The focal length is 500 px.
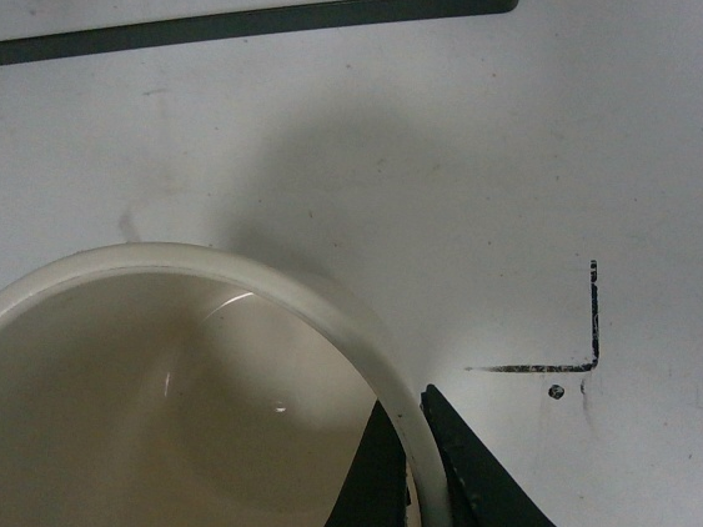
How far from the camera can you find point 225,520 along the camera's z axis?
0.473ft

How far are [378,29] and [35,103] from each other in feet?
0.456

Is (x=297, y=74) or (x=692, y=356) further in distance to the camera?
(x=297, y=74)

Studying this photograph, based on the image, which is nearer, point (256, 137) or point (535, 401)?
point (535, 401)

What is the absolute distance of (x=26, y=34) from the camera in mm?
196

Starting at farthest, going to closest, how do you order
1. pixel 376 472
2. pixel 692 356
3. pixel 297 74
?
pixel 297 74, pixel 692 356, pixel 376 472

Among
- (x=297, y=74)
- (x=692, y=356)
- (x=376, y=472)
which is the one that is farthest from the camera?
(x=297, y=74)

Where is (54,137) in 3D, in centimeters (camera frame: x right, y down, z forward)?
(-11.8, -5.0, 19.7)

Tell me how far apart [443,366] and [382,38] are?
117mm

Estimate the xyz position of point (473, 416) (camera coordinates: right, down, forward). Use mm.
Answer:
(41, 51, 165)

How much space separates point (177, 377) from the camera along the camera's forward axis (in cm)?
15.4

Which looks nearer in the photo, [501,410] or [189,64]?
[501,410]

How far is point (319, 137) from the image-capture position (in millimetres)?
180

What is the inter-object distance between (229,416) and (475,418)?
0.081 meters

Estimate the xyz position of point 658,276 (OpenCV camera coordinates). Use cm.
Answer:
(9.9, 0.4, 16.0)

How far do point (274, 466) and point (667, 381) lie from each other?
0.420ft

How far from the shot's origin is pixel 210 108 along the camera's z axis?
0.614 ft

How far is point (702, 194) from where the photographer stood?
0.160 metres

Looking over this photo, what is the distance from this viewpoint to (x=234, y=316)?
15.7cm

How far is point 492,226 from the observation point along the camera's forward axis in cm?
16.8

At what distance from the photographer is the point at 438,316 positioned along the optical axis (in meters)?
0.169

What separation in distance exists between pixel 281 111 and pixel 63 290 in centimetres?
12.3

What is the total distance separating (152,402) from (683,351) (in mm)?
167
